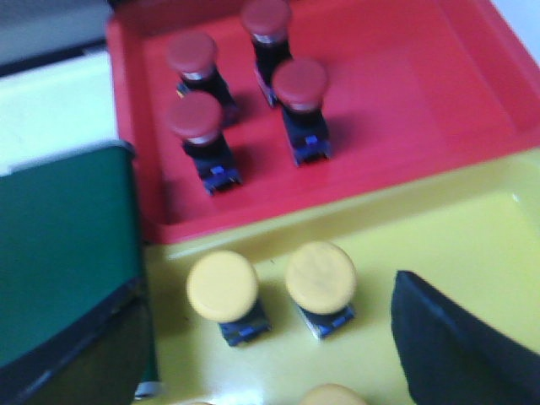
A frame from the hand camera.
What's the actual width across the yellow button located at (321, 273)? 3.7 cm
What is the direct line distance between the red button located at (191, 51) and the yellow button located at (321, 273)? 18.7 cm
